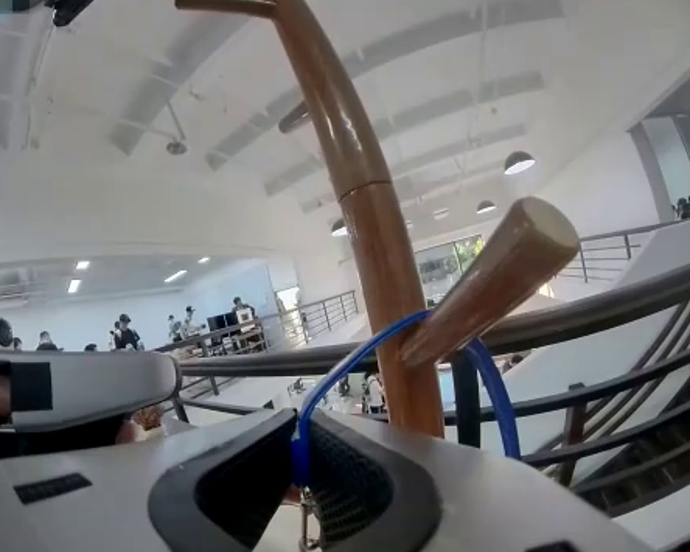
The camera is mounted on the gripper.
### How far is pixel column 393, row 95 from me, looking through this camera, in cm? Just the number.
319.6

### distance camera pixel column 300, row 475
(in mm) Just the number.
81

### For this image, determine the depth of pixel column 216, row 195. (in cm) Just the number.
376.9

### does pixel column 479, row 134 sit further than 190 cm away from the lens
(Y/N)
Y.

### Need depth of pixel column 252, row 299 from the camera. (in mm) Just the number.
4900

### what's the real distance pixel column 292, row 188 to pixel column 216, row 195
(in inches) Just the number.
68.3

